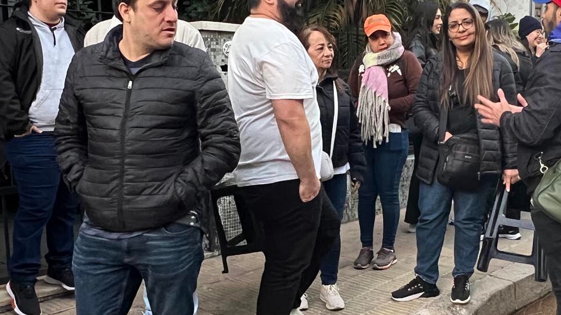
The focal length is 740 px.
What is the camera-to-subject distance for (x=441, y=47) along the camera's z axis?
4.34 meters

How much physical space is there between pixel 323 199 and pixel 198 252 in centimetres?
83

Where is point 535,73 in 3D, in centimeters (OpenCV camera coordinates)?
(110, -37, 310)

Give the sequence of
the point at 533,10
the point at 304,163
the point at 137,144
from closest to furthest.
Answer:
the point at 137,144 < the point at 304,163 < the point at 533,10

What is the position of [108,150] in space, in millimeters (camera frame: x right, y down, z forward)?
(-598, -23, 2708)

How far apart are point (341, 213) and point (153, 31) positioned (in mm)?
1856

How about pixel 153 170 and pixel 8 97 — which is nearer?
pixel 153 170

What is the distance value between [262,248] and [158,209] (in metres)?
0.85

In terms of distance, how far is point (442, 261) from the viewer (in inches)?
212

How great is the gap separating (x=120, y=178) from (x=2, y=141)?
937 mm

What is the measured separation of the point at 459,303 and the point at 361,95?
1647mm

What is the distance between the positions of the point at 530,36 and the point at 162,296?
16.6 ft

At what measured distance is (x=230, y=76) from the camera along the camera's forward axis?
11.0 ft

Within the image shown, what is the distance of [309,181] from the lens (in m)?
3.21

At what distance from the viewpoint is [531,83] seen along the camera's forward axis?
312cm

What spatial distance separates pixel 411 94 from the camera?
5231 mm

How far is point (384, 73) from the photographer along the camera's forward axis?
5227mm

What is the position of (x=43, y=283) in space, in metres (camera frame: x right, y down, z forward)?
(-1.49, 0.81, 4.90)

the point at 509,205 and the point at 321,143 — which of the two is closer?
the point at 321,143

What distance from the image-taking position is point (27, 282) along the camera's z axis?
4.47 m

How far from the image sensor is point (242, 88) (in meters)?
3.31

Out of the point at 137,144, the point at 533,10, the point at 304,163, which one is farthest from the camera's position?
the point at 533,10

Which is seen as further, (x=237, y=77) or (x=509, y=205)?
(x=509, y=205)
